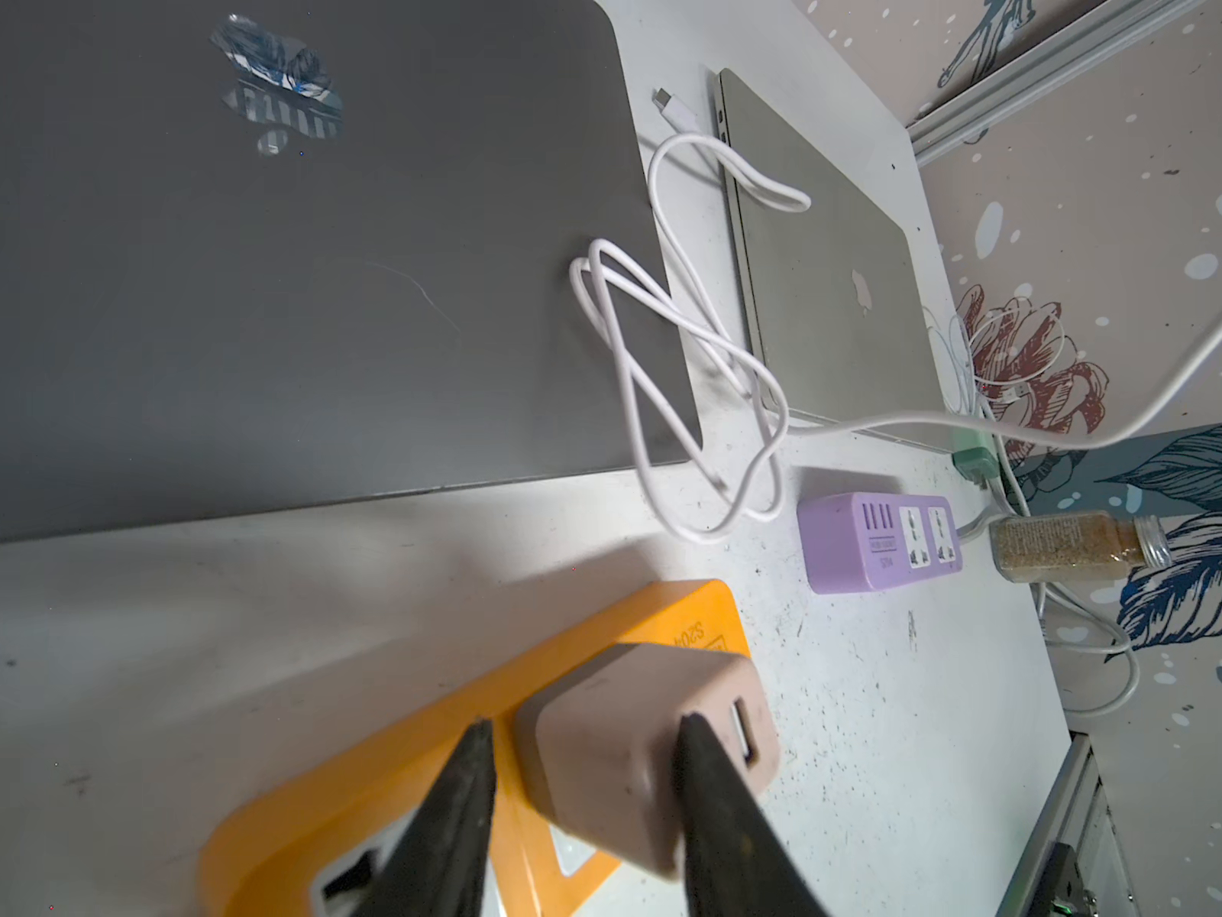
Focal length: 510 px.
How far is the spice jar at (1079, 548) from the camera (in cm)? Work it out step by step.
Physical size ≈ 5.9 cm
Edges: (1077, 512), (1082, 580)
Size in pixels = sqrt((1082 - 1077)^2 + (580 - 512)^2) = 68 px
Depth = focal length * physical size / size in pixels = 510 * 5.9 / 68 = 44.2 cm
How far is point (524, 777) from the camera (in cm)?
11.4
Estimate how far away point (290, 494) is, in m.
0.121
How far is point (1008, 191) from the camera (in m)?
0.643
